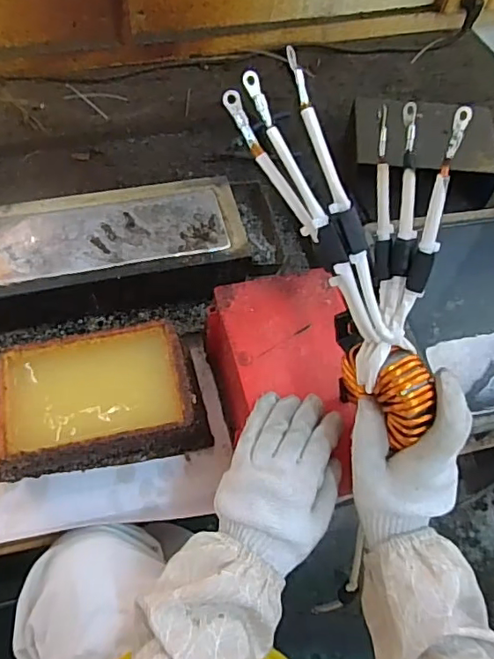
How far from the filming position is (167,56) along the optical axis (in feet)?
3.32

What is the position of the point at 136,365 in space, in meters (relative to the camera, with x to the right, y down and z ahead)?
(-0.121, 0.039, 0.592)

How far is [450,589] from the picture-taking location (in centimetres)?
40.7

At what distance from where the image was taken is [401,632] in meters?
0.41

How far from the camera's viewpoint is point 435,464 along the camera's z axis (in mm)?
420

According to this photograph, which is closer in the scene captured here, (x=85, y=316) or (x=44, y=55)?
(x=85, y=316)

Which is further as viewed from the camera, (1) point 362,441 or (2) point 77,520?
(2) point 77,520

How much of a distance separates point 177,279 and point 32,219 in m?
0.19

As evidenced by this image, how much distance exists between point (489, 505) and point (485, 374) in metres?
0.93

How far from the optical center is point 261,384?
0.53 meters

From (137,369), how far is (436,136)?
22.73 inches

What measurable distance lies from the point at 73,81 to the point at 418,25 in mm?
673

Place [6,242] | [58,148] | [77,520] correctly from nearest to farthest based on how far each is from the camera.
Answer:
[77,520] < [6,242] < [58,148]

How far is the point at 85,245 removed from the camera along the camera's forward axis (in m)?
0.65

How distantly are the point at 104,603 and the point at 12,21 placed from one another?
925 millimetres

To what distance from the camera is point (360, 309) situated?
42.0 cm

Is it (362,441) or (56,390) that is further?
(56,390)

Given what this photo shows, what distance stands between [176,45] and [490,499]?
127.6cm

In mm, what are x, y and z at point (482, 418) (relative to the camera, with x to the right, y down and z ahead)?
(249, 95, 597)

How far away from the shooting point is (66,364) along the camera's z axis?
1.928 ft

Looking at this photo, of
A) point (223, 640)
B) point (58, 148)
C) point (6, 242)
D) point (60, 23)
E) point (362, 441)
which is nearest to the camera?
point (223, 640)

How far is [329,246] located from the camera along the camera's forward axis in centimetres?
39.3

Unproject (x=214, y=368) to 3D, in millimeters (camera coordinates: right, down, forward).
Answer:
(-39, 46, 647)
